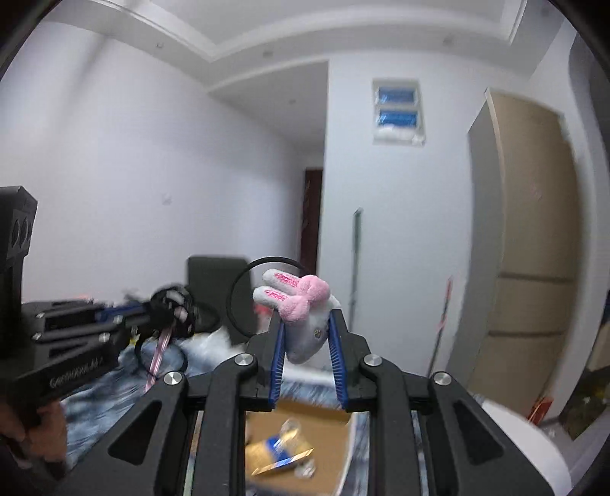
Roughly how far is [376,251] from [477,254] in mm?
594

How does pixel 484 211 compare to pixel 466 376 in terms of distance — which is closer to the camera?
pixel 466 376

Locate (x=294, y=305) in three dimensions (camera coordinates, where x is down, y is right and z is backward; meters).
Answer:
(0.024, -0.005, -0.107)

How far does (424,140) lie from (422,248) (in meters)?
0.66

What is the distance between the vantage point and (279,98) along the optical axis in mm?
2062

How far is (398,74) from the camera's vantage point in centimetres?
115.3

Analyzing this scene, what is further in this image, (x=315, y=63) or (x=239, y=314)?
(x=315, y=63)

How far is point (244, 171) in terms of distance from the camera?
2.61 metres

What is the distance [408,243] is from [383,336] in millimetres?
585

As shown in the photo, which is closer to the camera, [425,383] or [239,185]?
[425,383]

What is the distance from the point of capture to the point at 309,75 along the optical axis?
1589 mm

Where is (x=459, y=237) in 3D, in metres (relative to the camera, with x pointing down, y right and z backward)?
(-0.100, 0.896, -1.139)

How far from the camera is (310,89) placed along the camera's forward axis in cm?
184.3

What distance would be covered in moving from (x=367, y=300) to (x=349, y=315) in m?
0.15

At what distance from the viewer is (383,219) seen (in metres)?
1.31

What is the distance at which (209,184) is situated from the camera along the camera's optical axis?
211.4 cm

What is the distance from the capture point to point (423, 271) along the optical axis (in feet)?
4.05
